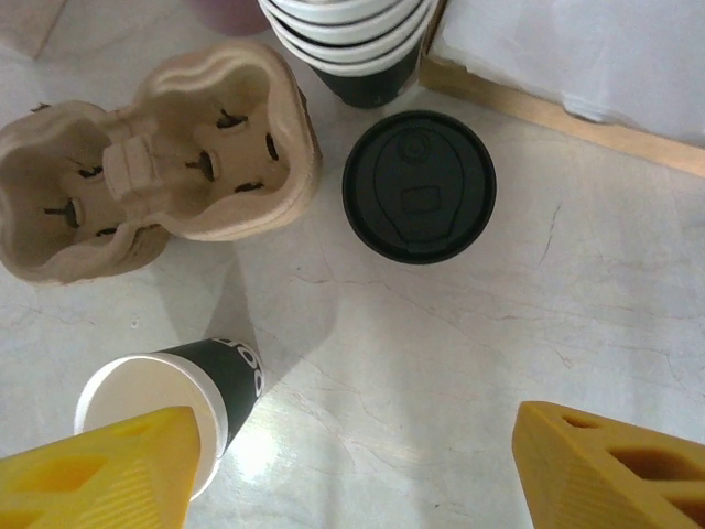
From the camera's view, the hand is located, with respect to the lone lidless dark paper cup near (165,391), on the right.
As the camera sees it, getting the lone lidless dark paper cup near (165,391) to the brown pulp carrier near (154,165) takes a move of 0.015 m to the left, 0.129 m up and 0.020 m forward.
